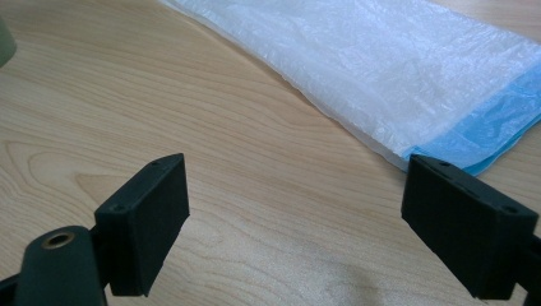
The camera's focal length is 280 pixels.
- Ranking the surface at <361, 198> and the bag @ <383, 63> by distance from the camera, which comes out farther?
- The bag @ <383, 63>, I'd say.
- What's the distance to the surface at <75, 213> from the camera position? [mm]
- Roughly 146 mm.
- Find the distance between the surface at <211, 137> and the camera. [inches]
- Somewhere near 7.3 in.
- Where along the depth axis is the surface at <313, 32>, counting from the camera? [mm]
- Close to 288 mm.
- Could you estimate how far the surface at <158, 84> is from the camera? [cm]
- Its depth is about 23.1 cm.
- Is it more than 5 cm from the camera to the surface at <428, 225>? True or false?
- True
